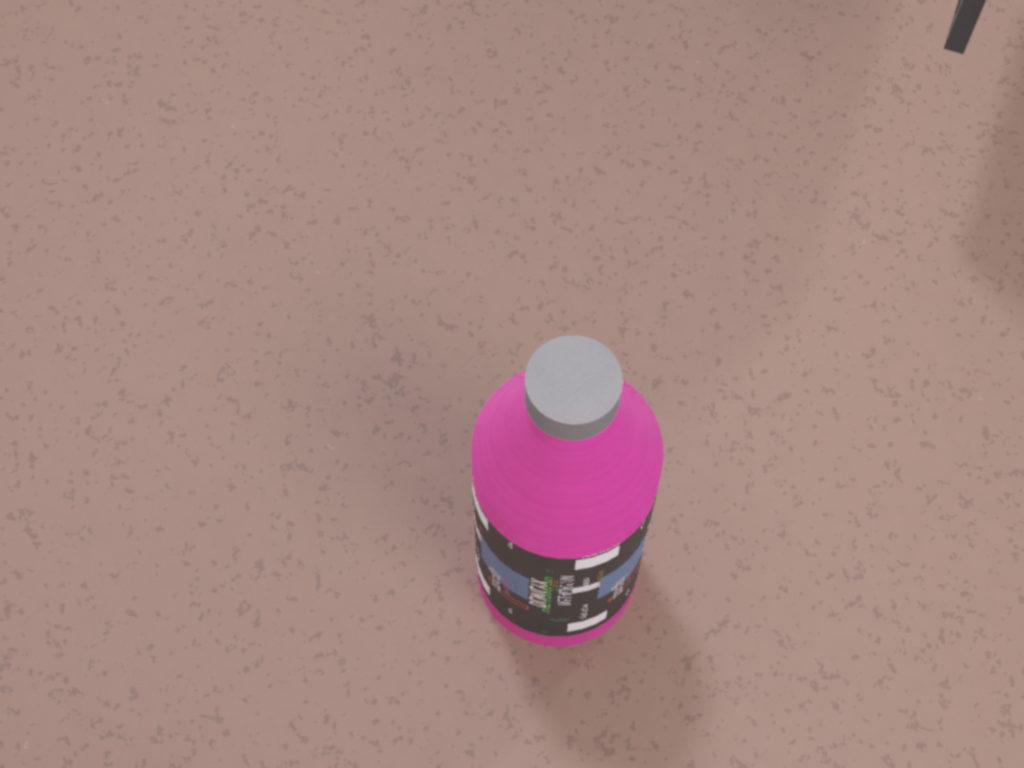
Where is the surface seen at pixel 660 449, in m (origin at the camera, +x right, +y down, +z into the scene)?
(0.050, 0.022, 0.553)

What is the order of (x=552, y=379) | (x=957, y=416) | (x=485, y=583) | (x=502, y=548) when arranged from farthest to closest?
1. (x=957, y=416)
2. (x=485, y=583)
3. (x=502, y=548)
4. (x=552, y=379)

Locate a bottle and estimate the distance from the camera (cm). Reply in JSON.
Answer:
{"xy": [563, 493], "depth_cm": 53.0}

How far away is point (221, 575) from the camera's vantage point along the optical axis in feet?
2.204

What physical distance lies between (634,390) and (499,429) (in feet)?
0.172

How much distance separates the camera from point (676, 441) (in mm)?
697

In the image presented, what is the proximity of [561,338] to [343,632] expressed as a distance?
0.207 m

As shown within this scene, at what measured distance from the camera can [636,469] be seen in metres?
0.538

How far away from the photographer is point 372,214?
0.742 m

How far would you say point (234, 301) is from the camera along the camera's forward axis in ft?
2.375

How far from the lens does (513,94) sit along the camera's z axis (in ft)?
2.524

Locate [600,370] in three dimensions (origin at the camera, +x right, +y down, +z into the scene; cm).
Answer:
(2.7, -0.4, 50.5)

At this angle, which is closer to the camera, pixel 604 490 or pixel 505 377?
pixel 604 490

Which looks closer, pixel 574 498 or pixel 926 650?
pixel 574 498

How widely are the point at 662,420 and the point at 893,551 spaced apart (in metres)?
0.109

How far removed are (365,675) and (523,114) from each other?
272 mm

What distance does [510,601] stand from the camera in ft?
2.048

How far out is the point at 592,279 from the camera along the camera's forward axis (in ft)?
2.392
